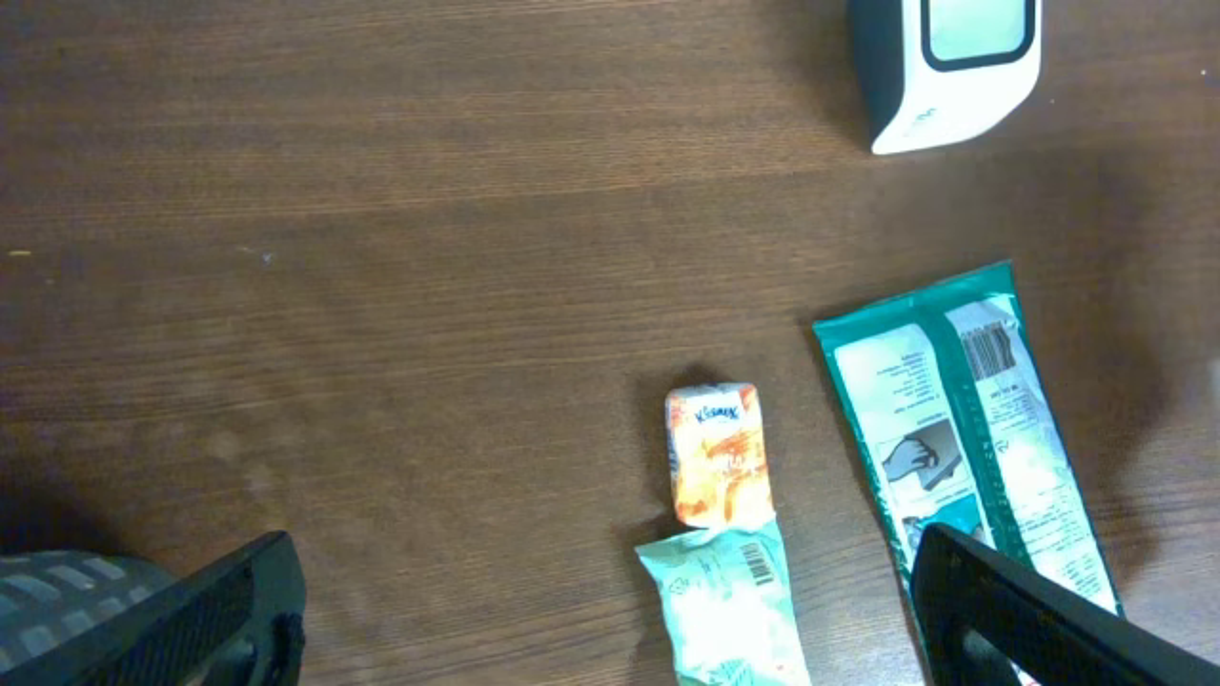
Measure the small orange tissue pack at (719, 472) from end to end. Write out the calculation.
Physical size ≈ 8.0 cm
Endpoints: (708, 385), (726, 527)
Size in pixels = √((726 − 708)² + (527 − 385)²) = 143 px
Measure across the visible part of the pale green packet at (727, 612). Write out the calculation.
Physical size ≈ 6.8 cm
Endpoints: (666, 624), (790, 600)
Size in pixels = √((790 − 666)² + (624 − 600)²) = 126 px
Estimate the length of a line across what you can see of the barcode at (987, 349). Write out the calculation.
Physical size ≈ 3.0 cm
Endpoints: (981, 329), (996, 374)
Size in pixels = √((996 − 981)² + (374 − 329)²) = 47 px
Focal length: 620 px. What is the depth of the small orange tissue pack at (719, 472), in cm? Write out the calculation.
Depth = focal length × physical size / size in pixels = 620 × 8.0 / 143 = 34.7 cm
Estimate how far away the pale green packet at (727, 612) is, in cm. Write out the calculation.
Depth = focal length × physical size / size in pixels = 620 × 6.8 / 126 = 33.5 cm
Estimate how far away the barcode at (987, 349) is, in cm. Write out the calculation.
Depth = focal length × physical size / size in pixels = 620 × 3.0 / 47 = 39.6 cm
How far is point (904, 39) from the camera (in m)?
0.34
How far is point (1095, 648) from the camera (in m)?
0.06
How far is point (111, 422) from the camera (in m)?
0.33
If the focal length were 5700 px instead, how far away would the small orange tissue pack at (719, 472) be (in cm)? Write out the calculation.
Depth = focal length × physical size / size in pixels = 5700 × 8.0 / 143 = 318.9 cm
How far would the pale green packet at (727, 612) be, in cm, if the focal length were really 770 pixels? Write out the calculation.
Depth = focal length × physical size / size in pixels = 770 × 6.8 / 126 = 41.6 cm
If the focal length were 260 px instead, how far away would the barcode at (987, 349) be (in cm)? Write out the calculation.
Depth = focal length × physical size / size in pixels = 260 × 3.0 / 47 = 16.6 cm
